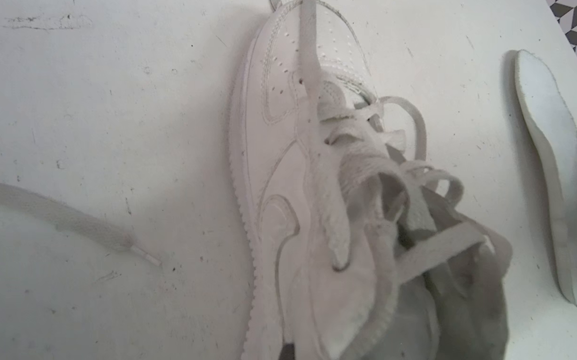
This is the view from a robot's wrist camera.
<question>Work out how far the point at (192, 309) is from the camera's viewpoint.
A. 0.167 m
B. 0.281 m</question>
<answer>A</answer>
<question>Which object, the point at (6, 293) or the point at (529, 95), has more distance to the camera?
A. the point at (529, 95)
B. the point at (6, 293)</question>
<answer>A</answer>
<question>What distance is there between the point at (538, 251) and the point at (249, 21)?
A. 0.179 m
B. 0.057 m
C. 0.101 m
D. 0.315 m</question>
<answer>D</answer>
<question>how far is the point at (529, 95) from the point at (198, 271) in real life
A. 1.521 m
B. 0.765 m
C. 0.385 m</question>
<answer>C</answer>
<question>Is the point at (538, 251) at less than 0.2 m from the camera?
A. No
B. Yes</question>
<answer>A</answer>
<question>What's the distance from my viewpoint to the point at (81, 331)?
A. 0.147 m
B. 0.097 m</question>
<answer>A</answer>
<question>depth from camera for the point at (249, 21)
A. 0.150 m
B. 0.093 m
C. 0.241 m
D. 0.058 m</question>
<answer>C</answer>
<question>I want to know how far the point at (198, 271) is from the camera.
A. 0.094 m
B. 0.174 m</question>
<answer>B</answer>
